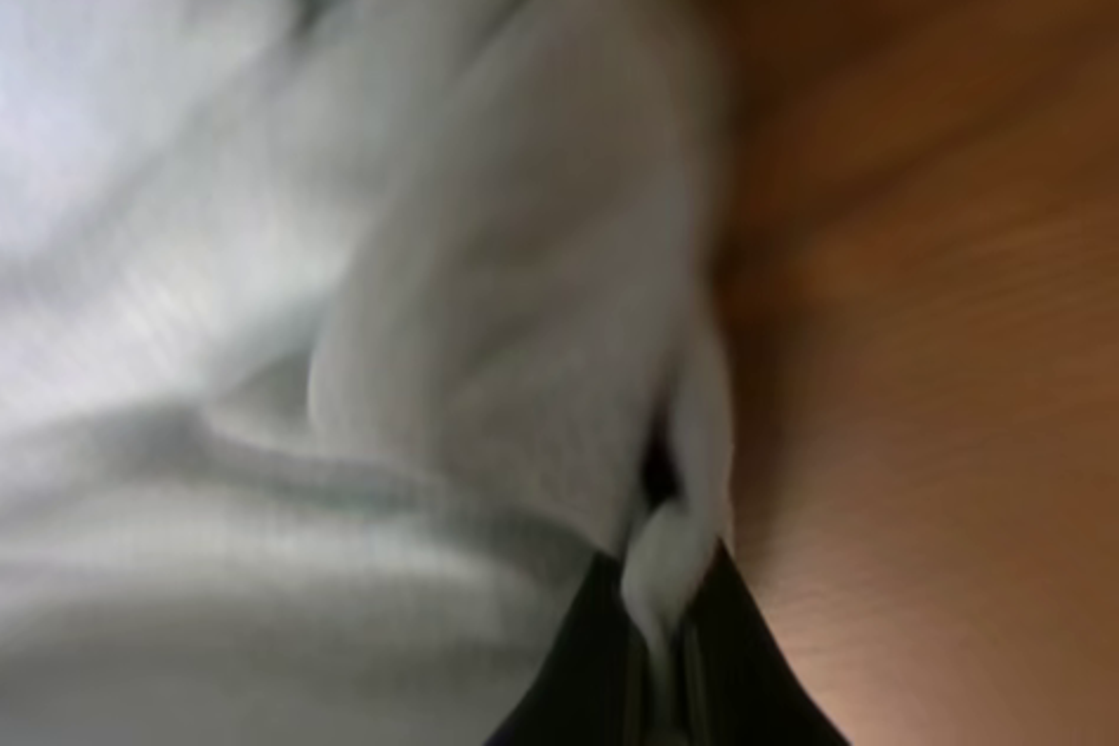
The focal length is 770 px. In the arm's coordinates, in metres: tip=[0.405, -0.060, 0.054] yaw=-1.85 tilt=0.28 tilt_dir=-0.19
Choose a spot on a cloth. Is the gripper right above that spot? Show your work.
Cloth: pixel (317, 123)
Where the gripper would land: (668, 439)
Gap right in the picture ≈ -0.068 m
Gap up in the picture ≈ 0.064 m
Picture right, in the arm's axes = (cos(yaw), sin(yaw)) = (cos(-1.85), sin(-1.85)) = (-0.276, -0.961)
Picture up, in the arm's axes = (-sin(yaw), cos(yaw)) = (0.961, -0.276)
Move = gap right · picture right + gap up · picture up = -0.068 · (-0.276, -0.961) + 0.064 · (0.961, -0.276) = (0.080, 0.048) m
New position = tip + move = (0.405, -0.060) + (0.080, 0.048) = (0.485, -0.012) m
Length of the move = √(0.080² + 0.048²) = 0.093 m
Lined up (within 0.02 m)? 0.093 ≥ 0.02, so no
